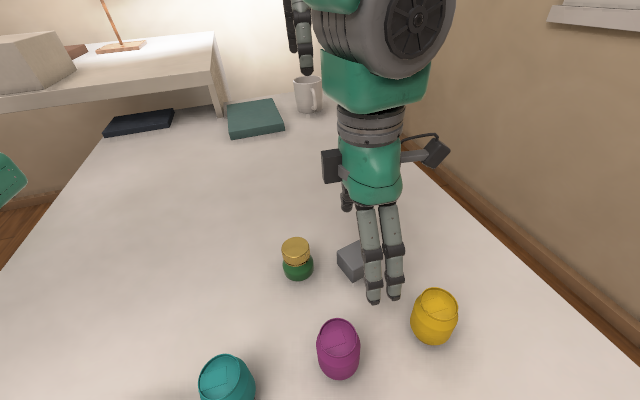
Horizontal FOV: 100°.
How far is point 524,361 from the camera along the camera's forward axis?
0.286 meters

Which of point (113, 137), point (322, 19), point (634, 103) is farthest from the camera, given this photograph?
point (634, 103)

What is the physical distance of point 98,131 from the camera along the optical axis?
171.5 cm

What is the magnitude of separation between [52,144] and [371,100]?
2.274 meters

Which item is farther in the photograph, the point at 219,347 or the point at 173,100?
the point at 173,100

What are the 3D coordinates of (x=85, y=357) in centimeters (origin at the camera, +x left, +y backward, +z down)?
(27.2, -31.5, 18.3)

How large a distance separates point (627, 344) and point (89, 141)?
9.259 ft

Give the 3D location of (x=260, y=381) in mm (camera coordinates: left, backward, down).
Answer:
(63, -286, 191)

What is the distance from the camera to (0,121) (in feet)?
5.073

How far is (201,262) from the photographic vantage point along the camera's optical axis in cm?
41.4

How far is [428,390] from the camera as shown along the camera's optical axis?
0.890ft

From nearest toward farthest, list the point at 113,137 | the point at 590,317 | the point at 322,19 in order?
1. the point at 322,19
2. the point at 113,137
3. the point at 590,317

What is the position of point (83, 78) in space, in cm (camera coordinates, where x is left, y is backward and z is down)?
(68.3, -78.5, -35.1)

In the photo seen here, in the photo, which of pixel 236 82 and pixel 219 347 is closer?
pixel 219 347

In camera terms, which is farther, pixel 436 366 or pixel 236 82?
pixel 236 82

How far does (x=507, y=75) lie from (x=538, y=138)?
0.323 m

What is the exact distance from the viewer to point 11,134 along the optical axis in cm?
159.7

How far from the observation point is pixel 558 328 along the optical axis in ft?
1.017

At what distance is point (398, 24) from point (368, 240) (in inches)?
6.88

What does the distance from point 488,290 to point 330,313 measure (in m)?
0.206

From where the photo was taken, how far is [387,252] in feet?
0.878

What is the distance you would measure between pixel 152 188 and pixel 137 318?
312 mm

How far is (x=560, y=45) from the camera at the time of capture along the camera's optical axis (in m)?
1.015
